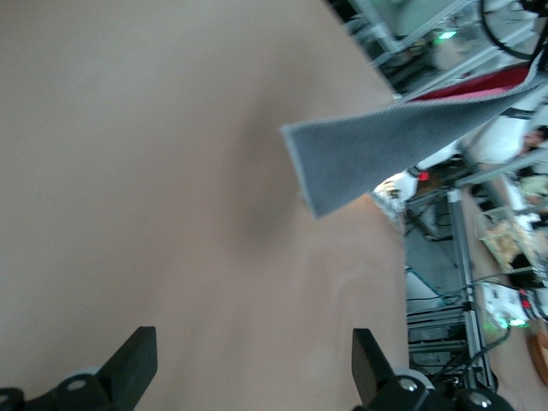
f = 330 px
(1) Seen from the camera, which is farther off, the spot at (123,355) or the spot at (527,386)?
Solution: The spot at (527,386).
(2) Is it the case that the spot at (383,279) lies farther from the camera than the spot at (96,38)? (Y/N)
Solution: Y.
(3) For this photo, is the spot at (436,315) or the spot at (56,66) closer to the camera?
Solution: The spot at (56,66).
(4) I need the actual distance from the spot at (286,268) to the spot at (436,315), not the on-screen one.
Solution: Roughly 125.4cm.
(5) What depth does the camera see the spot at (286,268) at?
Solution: Roughly 65.2cm.
